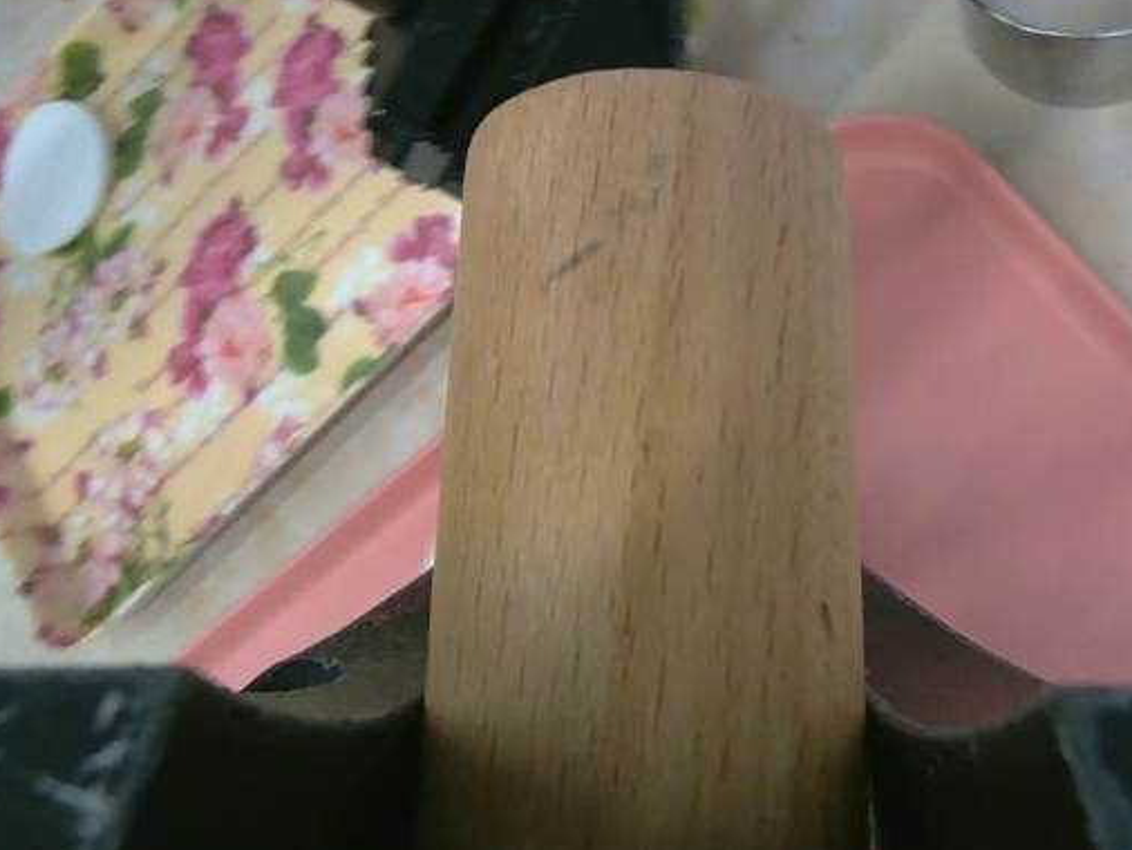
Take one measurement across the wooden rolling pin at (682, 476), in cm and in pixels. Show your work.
Physical size ≈ 3.4 cm
Edges: (444, 476), (853, 476)
Apparent size = 853 − 444 = 409 px
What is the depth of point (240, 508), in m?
0.303
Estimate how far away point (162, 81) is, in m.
0.364
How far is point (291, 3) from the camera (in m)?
0.348
